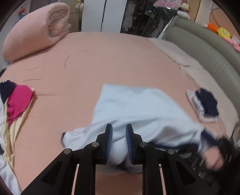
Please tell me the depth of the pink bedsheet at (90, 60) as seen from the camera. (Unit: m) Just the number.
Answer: 0.374
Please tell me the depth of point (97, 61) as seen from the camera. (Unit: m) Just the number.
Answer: 0.374
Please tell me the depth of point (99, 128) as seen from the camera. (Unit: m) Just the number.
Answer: 0.137
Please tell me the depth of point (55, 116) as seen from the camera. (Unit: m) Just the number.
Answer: 0.196
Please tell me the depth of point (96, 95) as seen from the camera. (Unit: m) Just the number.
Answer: 0.259
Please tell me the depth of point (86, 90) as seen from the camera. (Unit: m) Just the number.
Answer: 0.264
